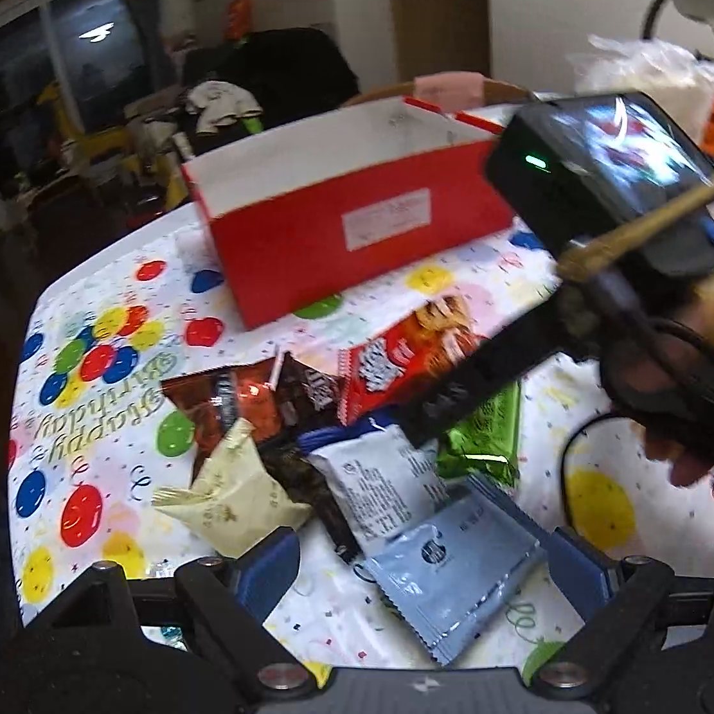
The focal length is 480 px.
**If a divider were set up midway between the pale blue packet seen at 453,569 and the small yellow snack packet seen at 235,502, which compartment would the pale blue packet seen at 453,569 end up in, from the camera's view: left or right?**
right

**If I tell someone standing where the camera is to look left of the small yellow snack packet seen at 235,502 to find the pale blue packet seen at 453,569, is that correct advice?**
no

